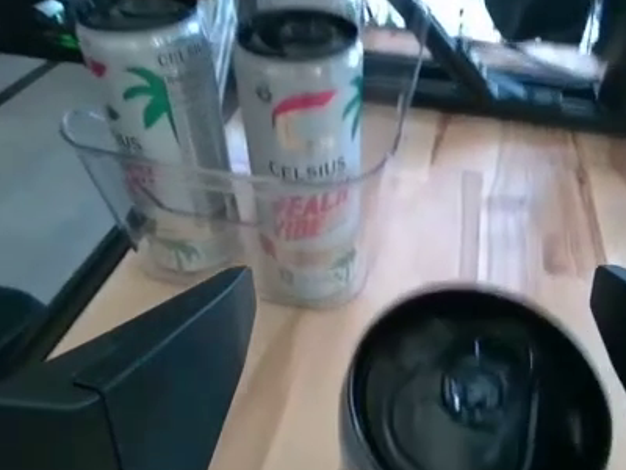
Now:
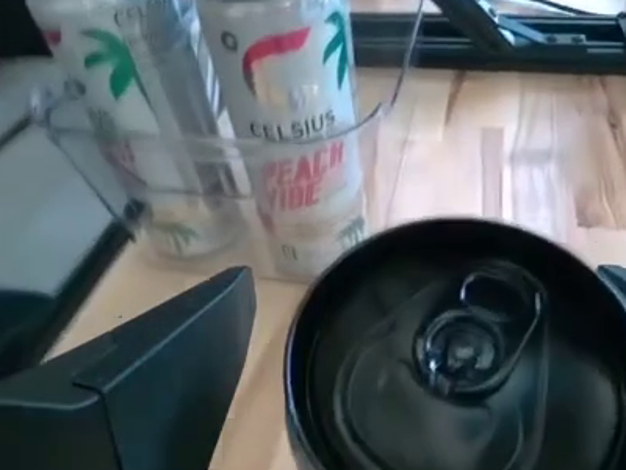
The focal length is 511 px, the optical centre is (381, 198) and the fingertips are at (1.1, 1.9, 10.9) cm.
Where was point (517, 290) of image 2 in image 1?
[515, 349]
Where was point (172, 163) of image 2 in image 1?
[187, 189]
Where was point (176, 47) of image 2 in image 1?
[204, 86]
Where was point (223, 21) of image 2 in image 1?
[260, 76]
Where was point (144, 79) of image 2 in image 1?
[175, 113]
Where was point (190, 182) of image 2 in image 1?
[200, 206]
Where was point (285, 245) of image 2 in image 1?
[283, 269]
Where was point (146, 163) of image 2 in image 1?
[163, 187]
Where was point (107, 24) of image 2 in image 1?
[150, 64]
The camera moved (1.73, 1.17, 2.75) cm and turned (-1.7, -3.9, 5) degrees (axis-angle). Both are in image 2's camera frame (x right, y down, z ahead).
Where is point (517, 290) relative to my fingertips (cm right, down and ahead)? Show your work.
Same point in image 1: (515, 349)
Lens distortion: small
Without the rotation = (515, 349) rotated by (1.7, 3.9, -5) degrees = (564, 322)
Shift in x = 564 - 517 = 47 px
Pixels from centre = 564 - 381 = 183 px
Depth = (focal length * move right - pixels from centre * move ahead) / shift = (511 * 1.73 - 183 * 2.75) / 47 = (884.03 - 503.25) / 47 = 380.78 / 47 = 8.1 cm
Right of the camera = (x - centre x) * depth / focal length = (517 - 381) * 8.1 / 511 = 2.2 cm
Down from the camera = (y - centre y) * depth / focal length = (290 - 198) * 8.1 / 511 = 1.5 cm
From the fingertips = (right, down, depth) - fingertips = (2.2, 1.5, 8.1) - (1.1, 1.9, 10.9) = (1.1, -0.4, -2.8) cm
If I closed now, would that point be between the fingertips? maybe
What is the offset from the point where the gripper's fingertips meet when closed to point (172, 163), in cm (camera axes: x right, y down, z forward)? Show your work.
Same point in image 1: (187, 189)
Lens distortion: small
Without the rotation = (187, 189) rotated by (1.7, 3.9, -5) degrees = (225, 189)
Shift in x = 225 - 172 = 53 px
Pixels from centre = 225 - 381 = -156 px
Depth = (focal length * move right - pixels from centre * move ahead) / shift = (511 * 1.73 - (-156) * 2.75) / 53 = (884.03 - (-429)) / 53 = 1313.03 / 53 = 24.8 cm
Right of the camera = (x - centre x) * depth / focal length = (172 - 381) * 24.8 / 511 = -10.1 cm
Down from the camera = (y - centre y) * depth / focal length = (163 - 198) * 24.8 / 511 = -1.7 cm
From the fingertips = (right, down, depth) - fingertips = (-10.1, -1.7, 24.8) - (1.1, 1.9, 10.9) = (-11.2, -3.6, 13.9) cm
If I closed now, would that point be between the fingertips? no
